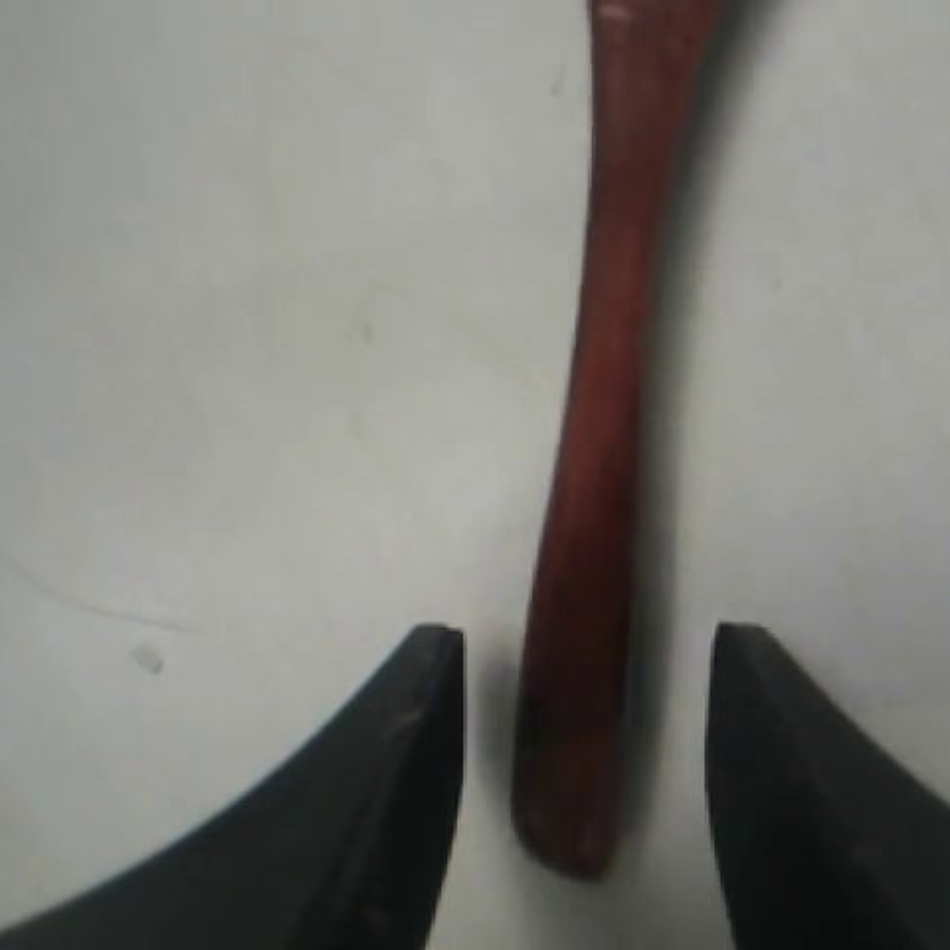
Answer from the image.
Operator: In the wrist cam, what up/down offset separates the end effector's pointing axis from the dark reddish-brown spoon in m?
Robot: 0.075 up
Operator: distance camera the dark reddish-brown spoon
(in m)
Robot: 0.099
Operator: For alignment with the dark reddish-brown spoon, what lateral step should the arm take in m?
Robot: 0.006 right
